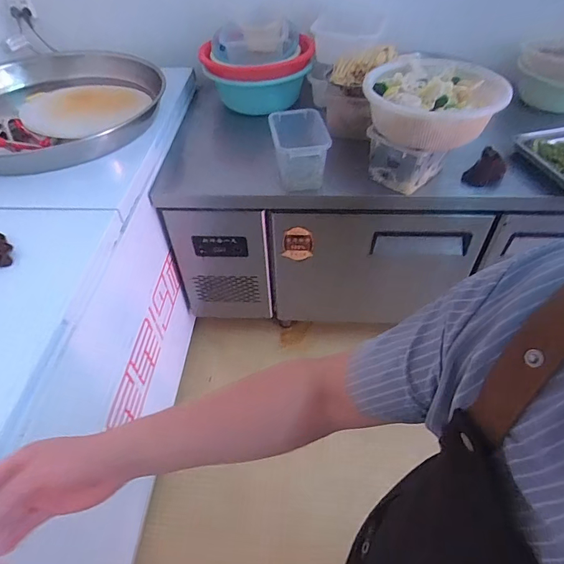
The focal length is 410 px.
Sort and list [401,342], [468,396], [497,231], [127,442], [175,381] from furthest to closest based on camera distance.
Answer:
[175,381] > [497,231] > [127,442] > [401,342] > [468,396]

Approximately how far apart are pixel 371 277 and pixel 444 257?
22.0 centimetres

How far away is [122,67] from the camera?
141.9 cm

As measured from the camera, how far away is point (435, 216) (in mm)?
1047

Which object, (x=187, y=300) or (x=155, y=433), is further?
(x=187, y=300)

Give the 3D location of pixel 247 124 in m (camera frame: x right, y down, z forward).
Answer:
(-0.111, -0.508, 1.310)

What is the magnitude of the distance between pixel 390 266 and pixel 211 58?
863mm

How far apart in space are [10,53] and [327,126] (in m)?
1.281

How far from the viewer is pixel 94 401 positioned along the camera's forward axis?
3.432 ft

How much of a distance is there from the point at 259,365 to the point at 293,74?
1047 mm

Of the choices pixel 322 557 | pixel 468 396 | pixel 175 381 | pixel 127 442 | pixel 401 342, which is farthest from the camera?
pixel 175 381

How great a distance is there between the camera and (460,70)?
0.884 m

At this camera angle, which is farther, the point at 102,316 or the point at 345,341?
the point at 345,341

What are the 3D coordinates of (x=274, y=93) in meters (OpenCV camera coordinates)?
(-0.023, -0.554, 1.197)

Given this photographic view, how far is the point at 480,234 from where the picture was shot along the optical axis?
3.477 feet

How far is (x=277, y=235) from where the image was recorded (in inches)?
47.44

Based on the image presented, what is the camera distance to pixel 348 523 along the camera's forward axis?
1227mm

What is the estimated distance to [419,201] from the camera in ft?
3.346

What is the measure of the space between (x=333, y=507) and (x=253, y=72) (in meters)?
1.292

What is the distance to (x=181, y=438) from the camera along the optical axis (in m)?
0.419

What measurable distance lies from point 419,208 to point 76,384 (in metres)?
0.977

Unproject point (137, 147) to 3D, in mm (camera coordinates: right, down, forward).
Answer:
(-431, -401, 1216)

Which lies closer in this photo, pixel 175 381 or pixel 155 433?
pixel 155 433
